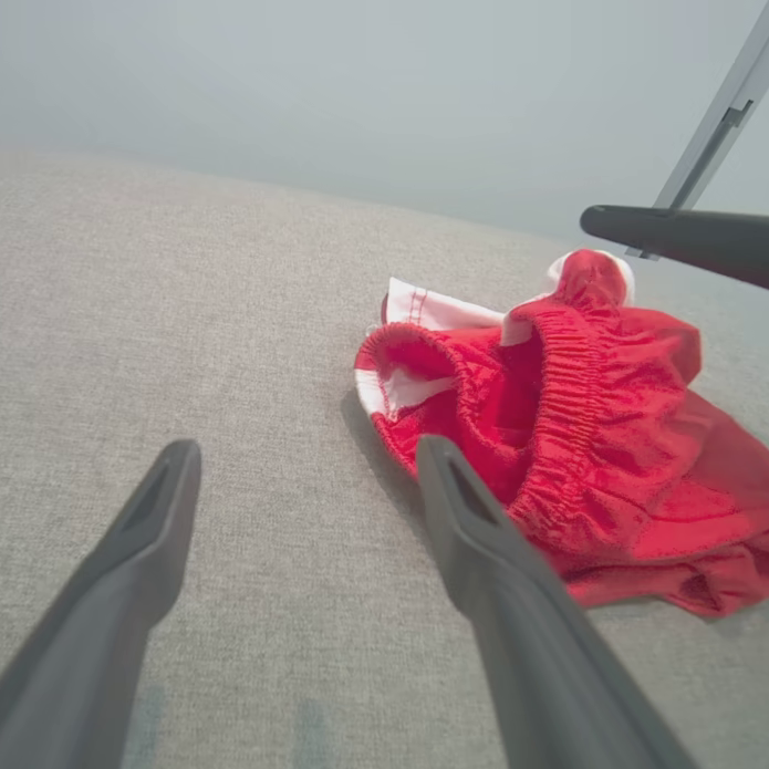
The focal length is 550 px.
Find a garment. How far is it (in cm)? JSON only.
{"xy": [606, 469], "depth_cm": 17.6}
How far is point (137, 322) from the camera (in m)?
0.257
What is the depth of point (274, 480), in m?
0.206
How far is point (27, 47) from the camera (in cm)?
64.0
